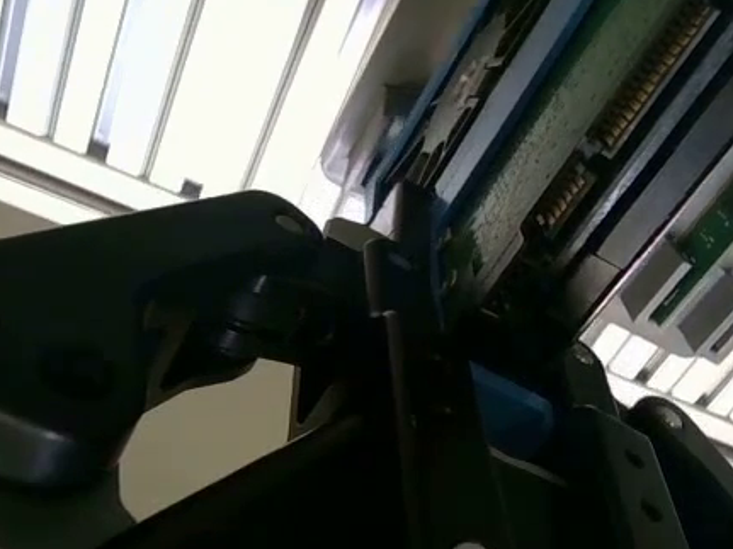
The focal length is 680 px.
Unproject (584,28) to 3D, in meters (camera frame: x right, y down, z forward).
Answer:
(0.041, -0.046, 0.123)

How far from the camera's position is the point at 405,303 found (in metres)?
0.109

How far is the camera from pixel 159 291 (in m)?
0.092

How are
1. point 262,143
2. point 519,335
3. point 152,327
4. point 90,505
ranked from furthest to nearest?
point 262,143
point 519,335
point 152,327
point 90,505

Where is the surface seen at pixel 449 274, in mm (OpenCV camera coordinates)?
(17, 0, 135)

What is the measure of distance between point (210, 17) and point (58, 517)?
0.228m

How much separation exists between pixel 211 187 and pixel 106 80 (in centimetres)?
5.8

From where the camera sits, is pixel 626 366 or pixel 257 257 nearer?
pixel 257 257

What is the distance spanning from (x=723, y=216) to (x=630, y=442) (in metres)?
0.204

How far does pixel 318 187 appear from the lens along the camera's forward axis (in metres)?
0.292

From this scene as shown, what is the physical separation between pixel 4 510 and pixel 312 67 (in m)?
0.225

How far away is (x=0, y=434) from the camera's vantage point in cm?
6.8

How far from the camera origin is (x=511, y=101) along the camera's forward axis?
0.136m

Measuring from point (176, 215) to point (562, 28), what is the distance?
0.258 ft

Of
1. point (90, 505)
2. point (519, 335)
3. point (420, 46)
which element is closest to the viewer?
point (90, 505)

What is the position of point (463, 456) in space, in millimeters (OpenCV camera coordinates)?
(12, 22, 82)

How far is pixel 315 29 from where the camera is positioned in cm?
25.8

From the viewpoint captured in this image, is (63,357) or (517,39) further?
(517,39)

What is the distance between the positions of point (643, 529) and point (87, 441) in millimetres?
65

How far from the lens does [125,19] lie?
264 mm

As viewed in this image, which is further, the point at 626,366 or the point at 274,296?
the point at 626,366

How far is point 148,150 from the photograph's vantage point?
0.291 metres

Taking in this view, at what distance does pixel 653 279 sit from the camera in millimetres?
279
